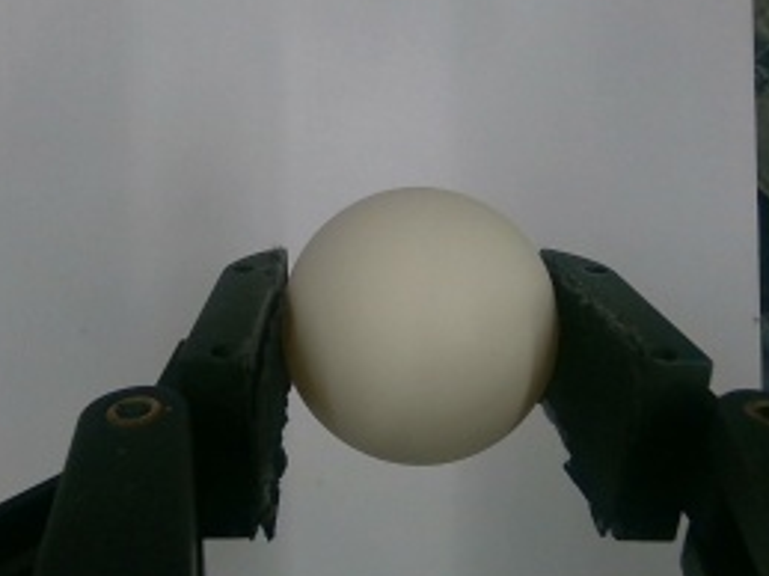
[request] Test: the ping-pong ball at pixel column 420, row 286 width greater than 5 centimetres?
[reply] no
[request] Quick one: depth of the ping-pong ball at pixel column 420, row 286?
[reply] about 3.0 inches
